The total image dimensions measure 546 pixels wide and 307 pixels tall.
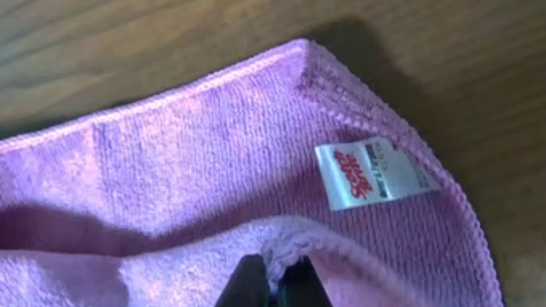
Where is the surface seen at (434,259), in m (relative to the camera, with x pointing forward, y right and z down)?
(0.150, 0.045, 0.029)

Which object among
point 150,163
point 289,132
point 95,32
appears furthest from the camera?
point 95,32

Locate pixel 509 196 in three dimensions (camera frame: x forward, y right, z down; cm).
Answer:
(14.8, 6.7, 1.2)

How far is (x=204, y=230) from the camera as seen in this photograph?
0.188m

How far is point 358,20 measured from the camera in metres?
0.175

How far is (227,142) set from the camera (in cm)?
18.8

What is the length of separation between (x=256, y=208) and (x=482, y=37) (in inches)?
3.56

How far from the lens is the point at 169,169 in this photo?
0.650 feet

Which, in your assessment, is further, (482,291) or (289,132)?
(289,132)

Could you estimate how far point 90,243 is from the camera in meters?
0.211

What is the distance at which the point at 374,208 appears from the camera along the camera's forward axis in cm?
15.8

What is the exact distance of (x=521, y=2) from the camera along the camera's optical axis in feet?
0.496

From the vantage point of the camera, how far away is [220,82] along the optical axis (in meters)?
0.192

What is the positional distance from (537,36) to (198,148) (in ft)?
0.387

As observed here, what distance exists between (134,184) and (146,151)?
0.013 metres

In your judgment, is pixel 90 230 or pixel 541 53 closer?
pixel 541 53

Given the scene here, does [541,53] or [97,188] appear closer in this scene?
[541,53]

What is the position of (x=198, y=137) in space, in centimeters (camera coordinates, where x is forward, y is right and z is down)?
(19.4, -2.8, -0.6)

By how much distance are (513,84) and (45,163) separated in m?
0.183

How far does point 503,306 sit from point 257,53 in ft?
0.373

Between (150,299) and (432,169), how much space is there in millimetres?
102

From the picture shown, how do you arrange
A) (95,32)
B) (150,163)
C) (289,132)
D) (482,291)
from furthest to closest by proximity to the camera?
1. (95,32)
2. (150,163)
3. (289,132)
4. (482,291)

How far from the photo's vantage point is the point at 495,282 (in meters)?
0.146
